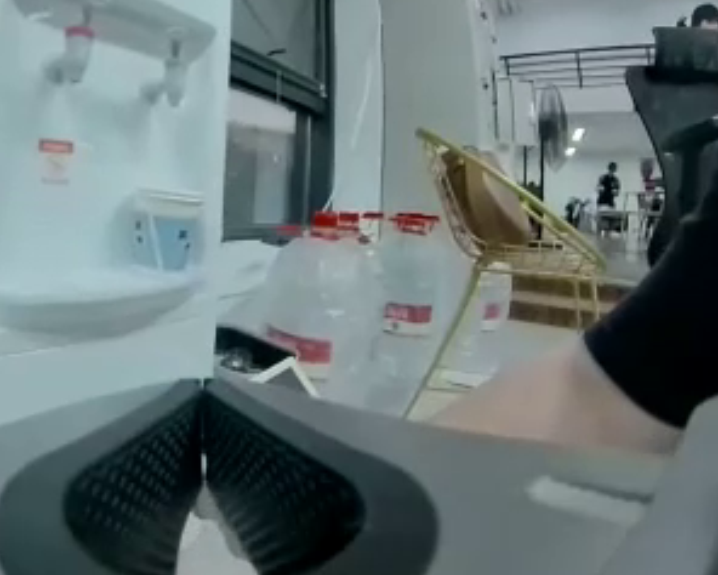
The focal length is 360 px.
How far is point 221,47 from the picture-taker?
35.0 centimetres

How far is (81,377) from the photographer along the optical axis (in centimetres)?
27.2

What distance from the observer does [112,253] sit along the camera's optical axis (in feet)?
0.976

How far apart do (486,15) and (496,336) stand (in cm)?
159.2

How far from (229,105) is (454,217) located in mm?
960

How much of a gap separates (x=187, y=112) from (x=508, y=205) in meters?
0.695

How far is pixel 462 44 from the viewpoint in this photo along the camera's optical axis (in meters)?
1.410

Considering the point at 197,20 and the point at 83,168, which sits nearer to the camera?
the point at 83,168

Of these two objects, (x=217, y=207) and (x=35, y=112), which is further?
(x=217, y=207)

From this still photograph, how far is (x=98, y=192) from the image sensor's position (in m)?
0.271

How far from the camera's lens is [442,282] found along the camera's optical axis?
4.055 ft

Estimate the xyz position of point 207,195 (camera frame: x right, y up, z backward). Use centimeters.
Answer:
(-16.5, 10.1, -37.6)

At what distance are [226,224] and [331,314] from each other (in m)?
0.753

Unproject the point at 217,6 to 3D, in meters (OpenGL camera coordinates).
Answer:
(-0.138, 0.325, -0.321)

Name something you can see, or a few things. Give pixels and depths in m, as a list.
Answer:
- dispenser (76,141): 0.239 m

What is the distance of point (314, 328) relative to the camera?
83.2cm

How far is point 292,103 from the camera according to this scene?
1524 millimetres

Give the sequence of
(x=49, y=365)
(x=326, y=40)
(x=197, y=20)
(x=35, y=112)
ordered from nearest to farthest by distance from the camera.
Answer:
(x=35, y=112) → (x=49, y=365) → (x=197, y=20) → (x=326, y=40)
